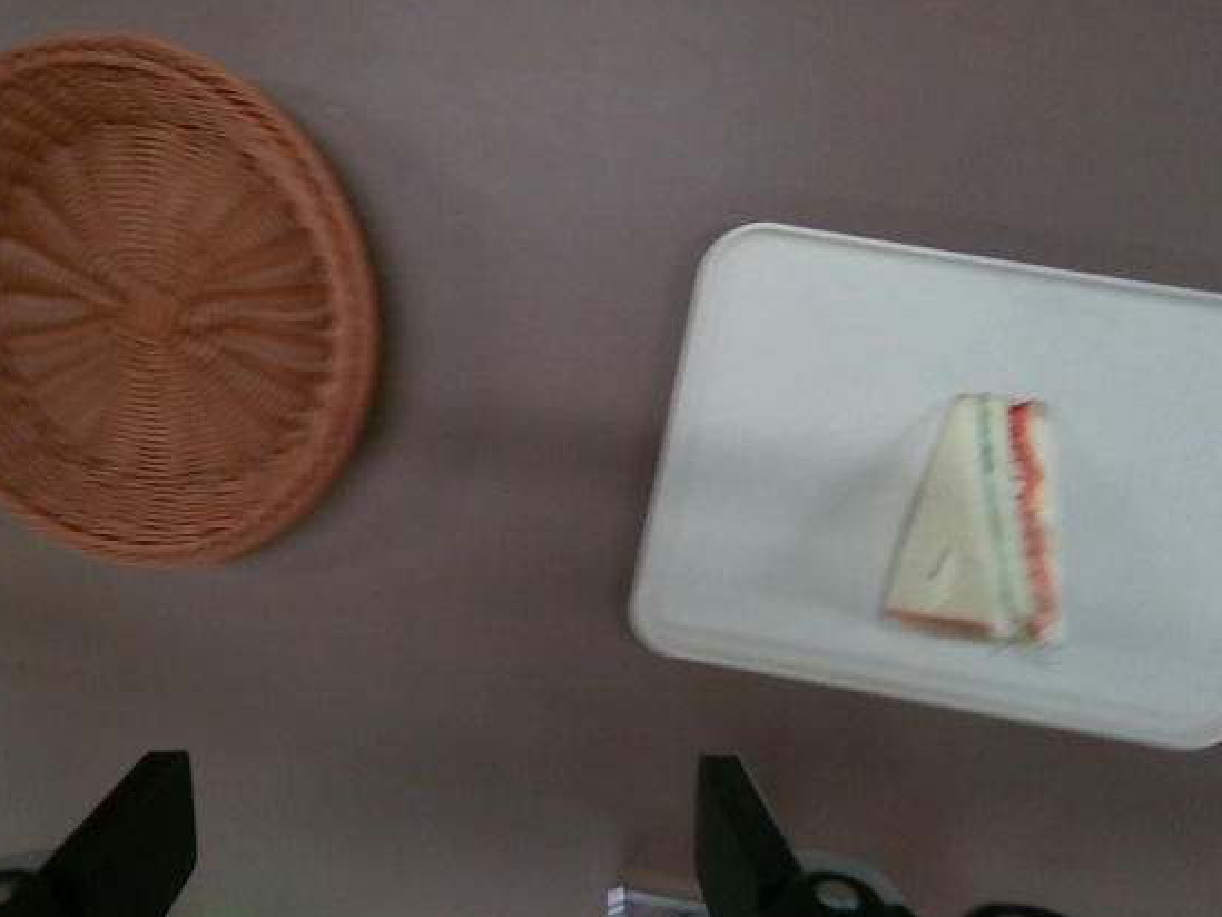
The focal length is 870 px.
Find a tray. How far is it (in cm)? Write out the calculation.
Pixel: (780, 432)
Edge pixels: (920, 701), (990, 259)
Span in pixels = sqrt((990 - 920)**2 + (701 - 259)**2) = 448 px
Actual span ~ 27.0 cm
Distance from the camera = focal length * actual span / span in pixels = 870 * 27.0 / 448 = 52.4 cm
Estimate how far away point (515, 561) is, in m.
0.551
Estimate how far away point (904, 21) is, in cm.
44.8
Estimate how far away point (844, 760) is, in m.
0.562
